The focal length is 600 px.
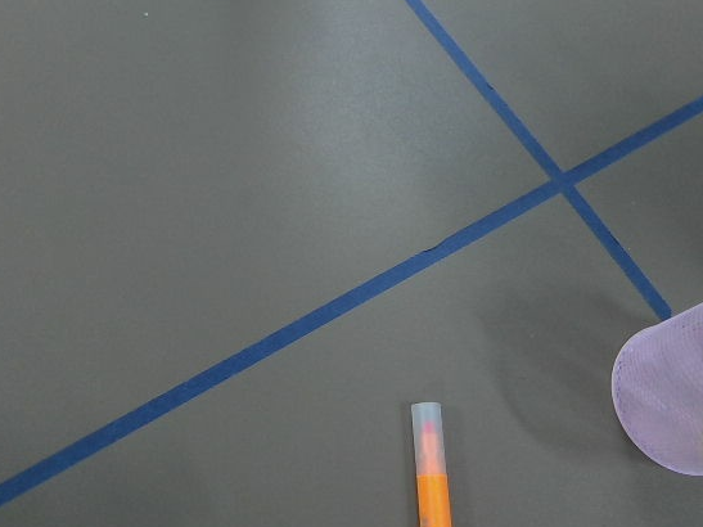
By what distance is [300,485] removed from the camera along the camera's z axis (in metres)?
0.309

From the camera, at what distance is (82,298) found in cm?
33.6

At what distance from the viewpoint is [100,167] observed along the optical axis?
365 millimetres

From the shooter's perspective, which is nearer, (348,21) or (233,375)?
(233,375)

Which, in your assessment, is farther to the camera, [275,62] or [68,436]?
[275,62]

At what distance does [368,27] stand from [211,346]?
24.2cm

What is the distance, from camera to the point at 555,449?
0.321m

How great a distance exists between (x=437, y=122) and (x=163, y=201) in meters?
0.181

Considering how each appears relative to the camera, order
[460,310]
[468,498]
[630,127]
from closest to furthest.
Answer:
[468,498] < [460,310] < [630,127]

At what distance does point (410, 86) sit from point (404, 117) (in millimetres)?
25

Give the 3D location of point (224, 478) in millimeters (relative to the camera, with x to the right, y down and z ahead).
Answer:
(-65, 110, 308)

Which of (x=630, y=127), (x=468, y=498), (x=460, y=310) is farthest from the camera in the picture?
(x=630, y=127)

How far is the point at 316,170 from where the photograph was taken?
372 mm

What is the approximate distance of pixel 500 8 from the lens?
0.425 metres

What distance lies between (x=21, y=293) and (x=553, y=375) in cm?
30.2

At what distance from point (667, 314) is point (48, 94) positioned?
1.333ft

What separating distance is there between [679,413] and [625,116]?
21.0 centimetres

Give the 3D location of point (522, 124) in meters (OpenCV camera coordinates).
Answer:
(0.113, -0.092, 0.392)

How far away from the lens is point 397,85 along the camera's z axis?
15.63 inches

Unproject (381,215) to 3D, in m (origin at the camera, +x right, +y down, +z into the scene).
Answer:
(0.018, -0.029, 0.364)

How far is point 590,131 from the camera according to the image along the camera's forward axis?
393mm

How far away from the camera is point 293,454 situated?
1.029ft
